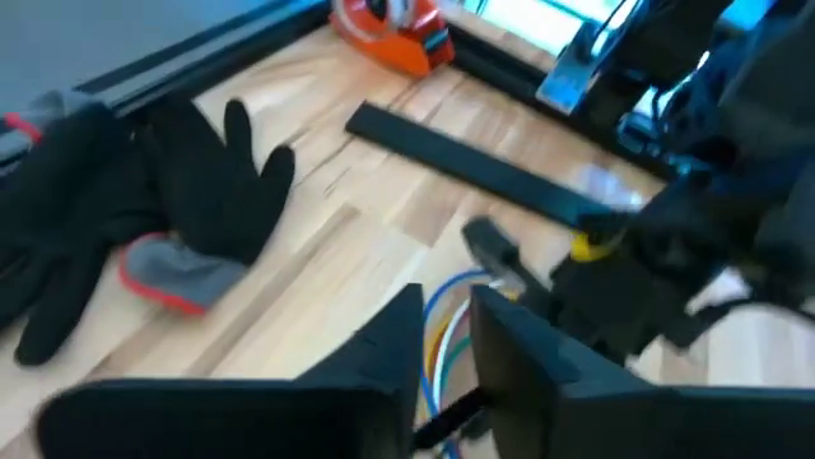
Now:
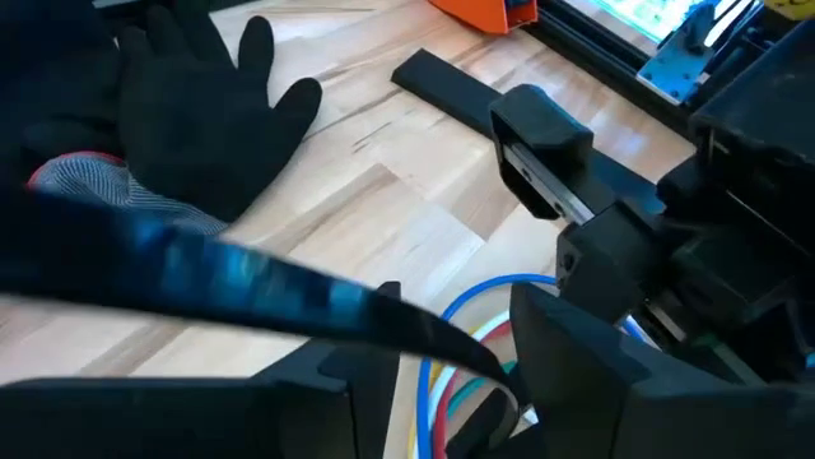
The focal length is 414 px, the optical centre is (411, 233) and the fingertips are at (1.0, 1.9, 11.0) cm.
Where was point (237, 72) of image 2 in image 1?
[227, 149]
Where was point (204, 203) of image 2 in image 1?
[233, 257]
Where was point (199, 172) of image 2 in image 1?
[226, 237]
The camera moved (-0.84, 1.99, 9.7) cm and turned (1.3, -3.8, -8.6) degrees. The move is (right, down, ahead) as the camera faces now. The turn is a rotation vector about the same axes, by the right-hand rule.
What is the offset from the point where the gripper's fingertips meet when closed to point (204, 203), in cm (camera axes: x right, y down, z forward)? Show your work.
Match in image 1: (233, 257)
Lens distortion: small
With the camera's turn undone = (233, 257) rotated by (-1.3, 3.8, 8.6) degrees = (262, 241)
Parallax in x = 262 - 204 = 58 px
Pixels from centre = 262 - 411 = -149 px
Depth = (focal length × move right - pixels from centre × move ahead) / parallax = (414 × (-0.84) - (-149) × 9.7) / 58 = (-347.76 - (-1445.3)) / 58 = 1097.54 / 58 = 18.9 cm
Right of the camera = (x - centre x) × depth / focal length = (204 - 411) × 18.9 / 414 = -9.4 cm
Down from the camera = (y - centre y) × depth / focal length = (203 - 233) × 18.9 / 414 = -1.4 cm
Offset = (right, down, depth) - fingertips = (-9.4, -1.4, 18.9) - (1.0, 1.9, 11.0) = (-10.4, -3.3, 7.9) cm
Between the fingers? no
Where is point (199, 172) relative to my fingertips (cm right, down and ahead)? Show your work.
Match in image 1: (226, 237)
Lens distortion: small
With the camera's turn undone = (226, 237) rotated by (-1.3, 3.8, 8.6) degrees = (259, 221)
Parallax in x = 259 - 199 = 60 px
Pixels from centre = 259 - 411 = -152 px
Depth = (focal length × move right - pixels from centre × move ahead) / parallax = (414 × (-0.84) - (-152) × 9.7) / 60 = (-347.76 - (-1474.4)) / 60 = 1126.64 / 60 = 18.8 cm
Right of the camera = (x - centre x) × depth / focal length = (199 - 411) × 18.8 / 414 = -9.6 cm
Down from the camera = (y - centre y) × depth / focal length = (172 - 233) × 18.8 / 414 = -2.8 cm
Offset = (right, down, depth) - fingertips = (-9.6, -2.8, 18.8) - (1.0, 1.9, 11.0) = (-10.6, -4.7, 7.8) cm
Between the fingers? no
